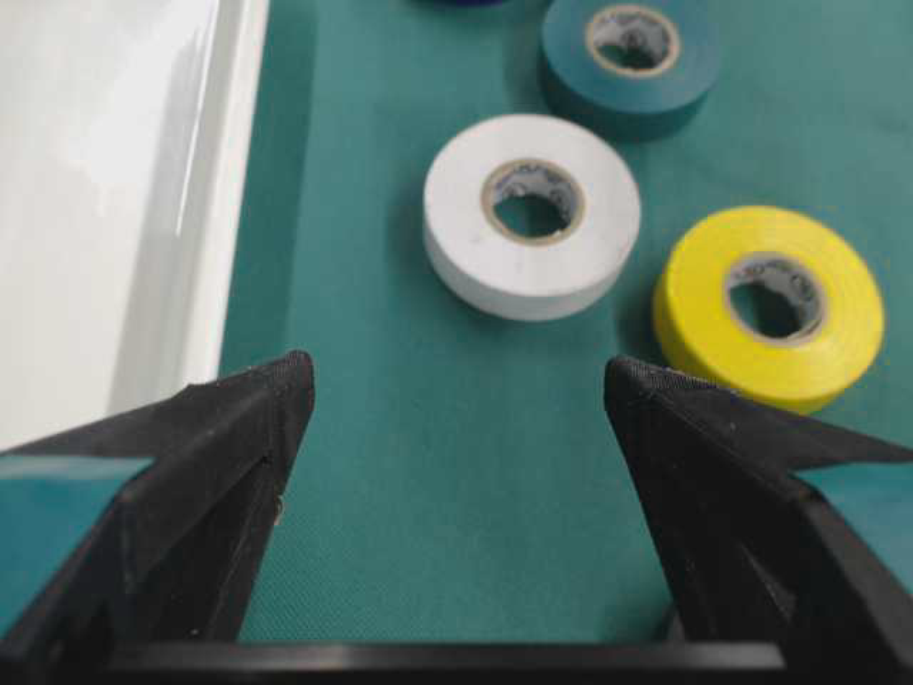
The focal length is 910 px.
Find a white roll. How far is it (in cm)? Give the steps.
Location: (515, 277)
Opposite edges: (425, 217), (639, 217)
Apparent span = 639 - 425 = 214 px
Physical span ~ 7.1 cm
Depth = focal length * physical span / apparent span = 910 * 7.1 / 214 = 30.2 cm
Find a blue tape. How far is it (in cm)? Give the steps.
Location: (616, 103)
Opposite edges: (541, 69), (718, 69)
Apparent span = 718 - 541 = 177 px
Physical span ~ 6.7 cm
Depth = focal length * physical span / apparent span = 910 * 6.7 / 177 = 34.4 cm
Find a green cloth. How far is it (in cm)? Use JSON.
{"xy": [461, 500], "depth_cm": 28.5}
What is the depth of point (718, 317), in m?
0.30
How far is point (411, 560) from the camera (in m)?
0.28
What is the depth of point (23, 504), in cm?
9.4
